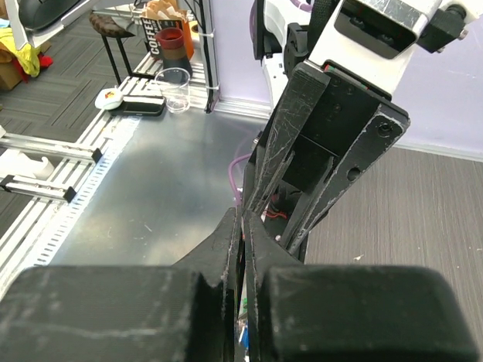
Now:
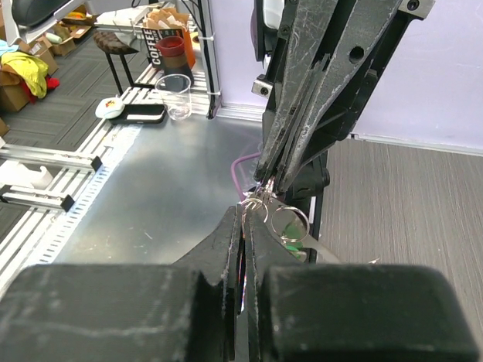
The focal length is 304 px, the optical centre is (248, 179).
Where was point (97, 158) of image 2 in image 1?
[98, 150]
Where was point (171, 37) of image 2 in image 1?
[170, 28]
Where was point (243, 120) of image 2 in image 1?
[240, 115]
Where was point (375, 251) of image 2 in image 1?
[360, 248]
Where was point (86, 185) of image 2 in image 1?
[87, 176]
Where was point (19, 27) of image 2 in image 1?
[26, 29]
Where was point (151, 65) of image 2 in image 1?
[150, 54]
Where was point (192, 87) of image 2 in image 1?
[191, 79]
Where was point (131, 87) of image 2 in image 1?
[130, 76]
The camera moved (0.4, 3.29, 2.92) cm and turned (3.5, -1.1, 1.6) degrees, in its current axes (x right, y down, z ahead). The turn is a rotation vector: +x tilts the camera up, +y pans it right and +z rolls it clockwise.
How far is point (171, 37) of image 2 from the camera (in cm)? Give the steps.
In image 1: (170, 28)
Lens distortion: small
With the camera's turn undone = (170, 28) rotated by (-3.5, 1.1, -1.6) degrees = (174, 53)
Parallax in y = 53 − 37 = 16 px
Pixels from centre = 53 − 179 = -126 px
Depth = (focal length × move down − pixels from centre × move ahead) / parallax = (304 × 3.29 − (-126) × 2.92) / 16 = (1000.16 − (-367.92)) / 16 = 1368.08 / 16 = 85.5 cm
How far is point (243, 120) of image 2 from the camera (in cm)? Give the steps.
In image 1: (240, 115)
Lens distortion: small
With the camera's turn undone = (240, 115) rotated by (-3.5, 1.1, -1.6) degrees = (244, 134)
Parallax in y = 134 − 120 = 14 px
Pixels from centre = 134 − 179 = -45 px
Depth = (focal length × move down − pixels from centre × move ahead) / parallax = (304 × 3.29 − (-45) × 2.92) / 14 = (1000.16 − (-131.4)) / 14 = 1131.56 / 14 = 80.8 cm
